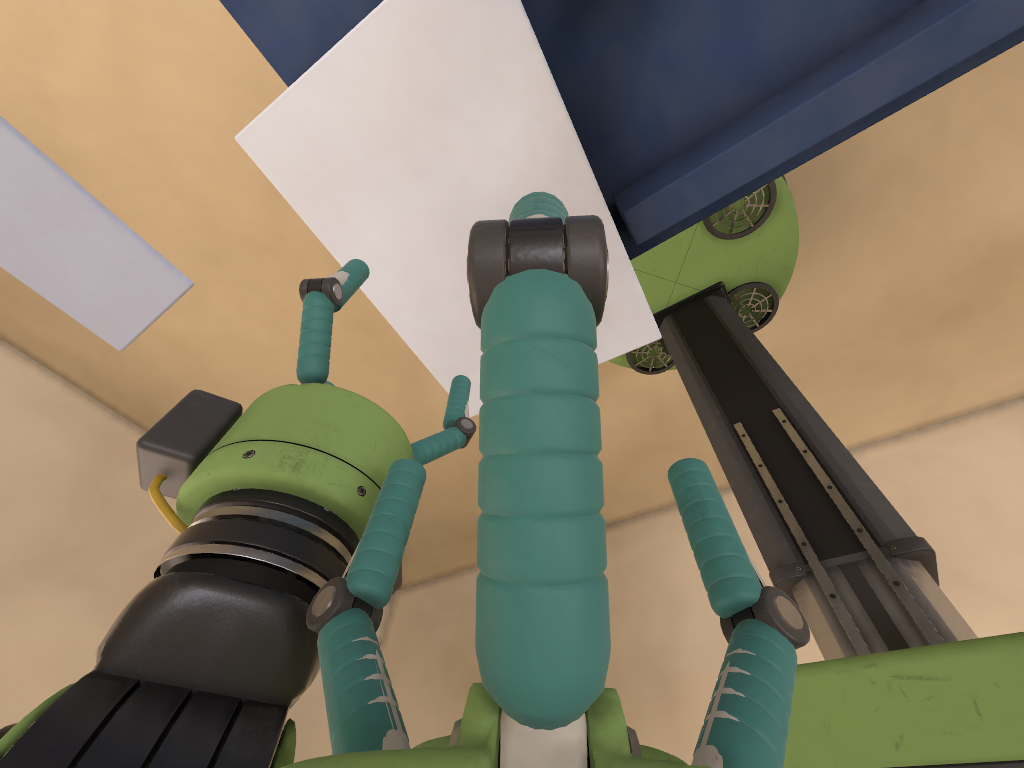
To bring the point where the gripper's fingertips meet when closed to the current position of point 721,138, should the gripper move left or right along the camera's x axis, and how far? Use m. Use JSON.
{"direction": "right", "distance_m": 0.146}

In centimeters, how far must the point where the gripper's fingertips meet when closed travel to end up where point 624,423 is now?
144.1

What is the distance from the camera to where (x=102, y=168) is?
1.072m

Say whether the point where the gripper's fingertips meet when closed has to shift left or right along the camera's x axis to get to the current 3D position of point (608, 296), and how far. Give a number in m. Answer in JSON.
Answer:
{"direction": "right", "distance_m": 0.066}

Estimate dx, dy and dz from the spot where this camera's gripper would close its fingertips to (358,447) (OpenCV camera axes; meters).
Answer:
(-0.073, 0.019, 0.036)

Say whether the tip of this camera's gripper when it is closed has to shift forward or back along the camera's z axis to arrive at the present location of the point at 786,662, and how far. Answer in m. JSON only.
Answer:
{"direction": "back", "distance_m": 0.040}

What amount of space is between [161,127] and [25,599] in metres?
1.430

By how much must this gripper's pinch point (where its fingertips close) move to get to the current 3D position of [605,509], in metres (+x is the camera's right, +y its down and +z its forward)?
(0.404, 0.548, 1.691)

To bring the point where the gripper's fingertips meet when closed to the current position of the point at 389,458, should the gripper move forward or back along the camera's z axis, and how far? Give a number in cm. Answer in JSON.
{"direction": "forward", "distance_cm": 4.9}

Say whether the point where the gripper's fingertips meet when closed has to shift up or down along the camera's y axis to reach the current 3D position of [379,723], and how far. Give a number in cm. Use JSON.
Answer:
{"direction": "down", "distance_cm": 5.9}

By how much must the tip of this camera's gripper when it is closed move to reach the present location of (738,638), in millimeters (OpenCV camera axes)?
(44, 54, -33)

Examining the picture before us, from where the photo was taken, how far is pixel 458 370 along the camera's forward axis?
0.375m

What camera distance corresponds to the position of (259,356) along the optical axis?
1.415 metres

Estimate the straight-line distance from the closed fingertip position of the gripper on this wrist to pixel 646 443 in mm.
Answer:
1533

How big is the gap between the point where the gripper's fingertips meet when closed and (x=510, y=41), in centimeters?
22.6

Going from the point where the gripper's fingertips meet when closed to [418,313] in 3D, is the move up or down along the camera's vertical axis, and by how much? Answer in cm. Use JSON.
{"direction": "up", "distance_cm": 6.6}

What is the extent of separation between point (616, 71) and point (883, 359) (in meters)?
1.475

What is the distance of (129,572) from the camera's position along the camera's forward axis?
4.782ft

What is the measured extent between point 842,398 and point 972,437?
0.409m

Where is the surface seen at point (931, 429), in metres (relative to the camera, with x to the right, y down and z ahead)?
(1.451, 0.157, 1.424)
